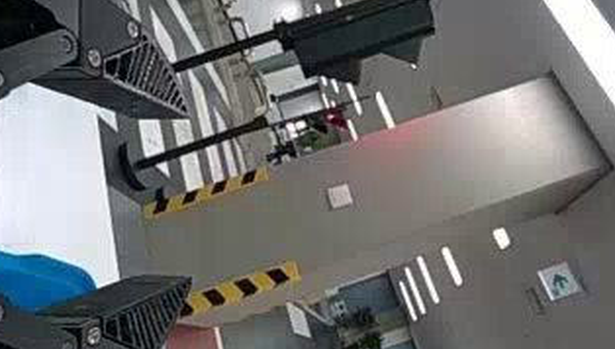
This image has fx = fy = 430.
What depth would a depth sensor at the camera report for the spot at pixel (533, 210) in meters?
Answer:
2.77 m
Need the farther of the spot at pixel (292, 251) and the spot at pixel (85, 263) from the camera.
Answer:
The spot at pixel (292, 251)
How far into the scene is the spot at pixel (46, 297), counting from the camera in meters?
Answer:
0.37 m
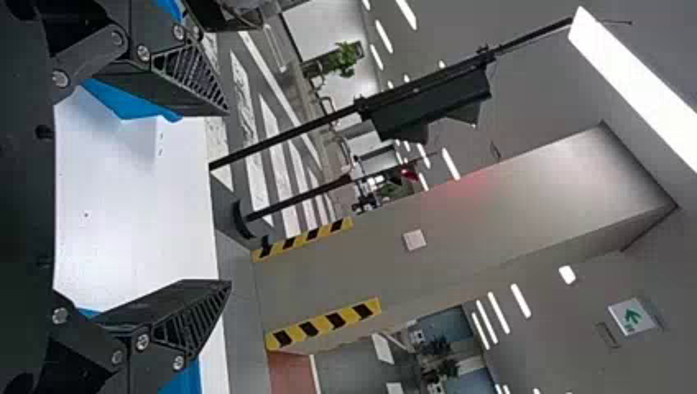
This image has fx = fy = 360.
What depth would a depth sensor at the camera report for the spot at pixel (577, 345) in meters?
Answer:
4.30 m
Need the farther of the spot at pixel (250, 270) and the spot at pixel (505, 82) from the camera.
Answer:
The spot at pixel (505, 82)
How far into the scene is the spot at pixel (610, 97), counting from the camera in meters?
Answer:
2.35 m
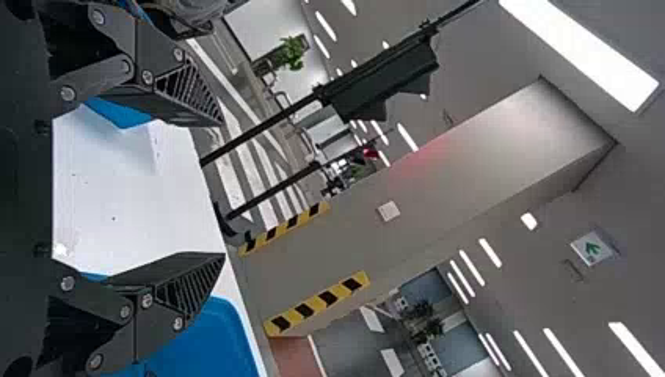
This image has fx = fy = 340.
What depth would a depth sensor at the camera report for the spot at pixel (576, 236) in meters?
Answer:
3.28 m
Need the farther of the spot at pixel (391, 303) and the spot at pixel (435, 91) from the camera.
Answer:
The spot at pixel (391, 303)
How far into the scene is the spot at pixel (316, 131), counting from the camera in meters?
Answer:
10.31 m
